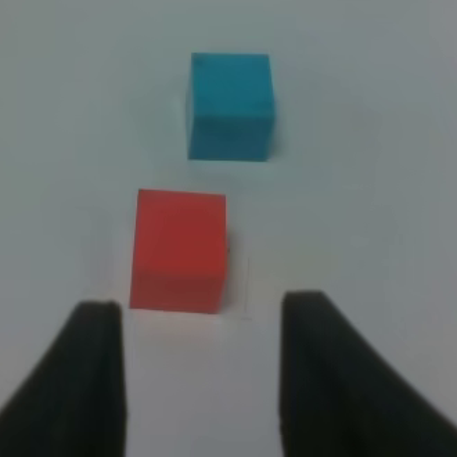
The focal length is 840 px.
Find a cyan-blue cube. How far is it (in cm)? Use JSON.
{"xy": [233, 90], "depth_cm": 41.6}
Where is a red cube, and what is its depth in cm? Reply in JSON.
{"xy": [180, 249], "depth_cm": 36.3}
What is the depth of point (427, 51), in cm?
50.2
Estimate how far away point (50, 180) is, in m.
0.423
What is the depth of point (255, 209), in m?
0.423
